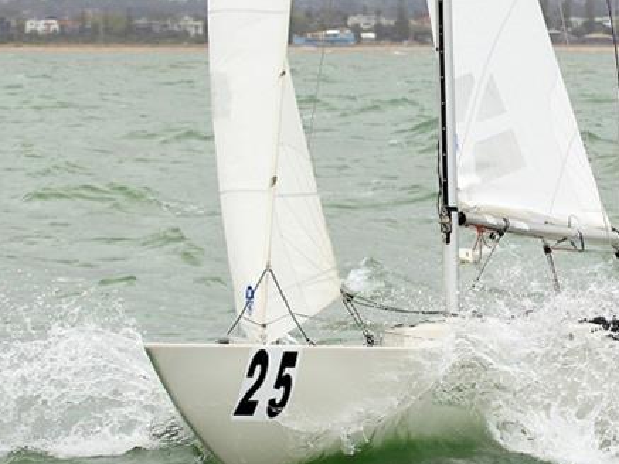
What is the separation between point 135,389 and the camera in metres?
16.7

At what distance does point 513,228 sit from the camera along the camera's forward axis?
14563mm

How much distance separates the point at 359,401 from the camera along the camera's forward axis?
12.7 m

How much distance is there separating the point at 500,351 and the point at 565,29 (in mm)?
2323

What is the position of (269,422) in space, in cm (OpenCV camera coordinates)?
(-16, 76, 1231)

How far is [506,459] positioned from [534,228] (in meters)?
1.45

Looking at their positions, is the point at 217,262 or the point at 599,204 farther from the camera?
the point at 217,262

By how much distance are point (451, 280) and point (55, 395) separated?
12.1ft

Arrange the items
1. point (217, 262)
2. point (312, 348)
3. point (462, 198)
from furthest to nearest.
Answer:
point (217, 262) → point (462, 198) → point (312, 348)

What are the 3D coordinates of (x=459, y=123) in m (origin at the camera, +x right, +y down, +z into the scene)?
(0.71, -0.51, 14.53)

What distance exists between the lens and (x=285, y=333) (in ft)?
43.0

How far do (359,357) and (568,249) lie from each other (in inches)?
125

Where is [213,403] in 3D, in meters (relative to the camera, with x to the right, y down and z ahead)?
(-0.37, 0.67, 12.00)

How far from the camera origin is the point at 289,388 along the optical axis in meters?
12.2

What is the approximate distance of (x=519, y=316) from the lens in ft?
46.4

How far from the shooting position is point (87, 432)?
1611 cm

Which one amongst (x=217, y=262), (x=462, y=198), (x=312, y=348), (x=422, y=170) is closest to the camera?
(x=312, y=348)

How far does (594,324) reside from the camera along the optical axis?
1390 centimetres

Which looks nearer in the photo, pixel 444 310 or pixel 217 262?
pixel 444 310

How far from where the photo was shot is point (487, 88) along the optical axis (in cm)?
1468

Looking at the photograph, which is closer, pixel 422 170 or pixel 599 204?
pixel 599 204

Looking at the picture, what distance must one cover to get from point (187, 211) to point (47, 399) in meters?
17.0

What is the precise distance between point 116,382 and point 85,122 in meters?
45.1
